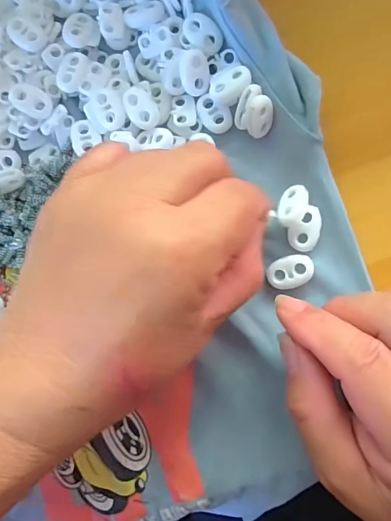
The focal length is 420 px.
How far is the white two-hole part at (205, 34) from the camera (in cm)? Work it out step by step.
Edges: (186, 17), (219, 50)
Real size ≈ 2.3 cm
Size in pixels = √((219 - 186)² + (50 - 17)²) = 47 px
Depth = focal length × real size / size in pixels = 420 × 2.3 / 47 = 20.6 cm
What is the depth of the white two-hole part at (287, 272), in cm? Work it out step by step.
Edges: (266, 272), (314, 272)
Real size ≈ 2.3 cm
Size in pixels = 314 - 266 = 48 px
Depth = focal length × real size / size in pixels = 420 × 2.3 / 48 = 20.1 cm
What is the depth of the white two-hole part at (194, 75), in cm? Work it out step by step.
Edges: (189, 49), (198, 97)
Real size ≈ 2.4 cm
Size in pixels = √((198 - 189)² + (97 - 49)²) = 49 px
Depth = focal length × real size / size in pixels = 420 × 2.4 / 49 = 20.6 cm
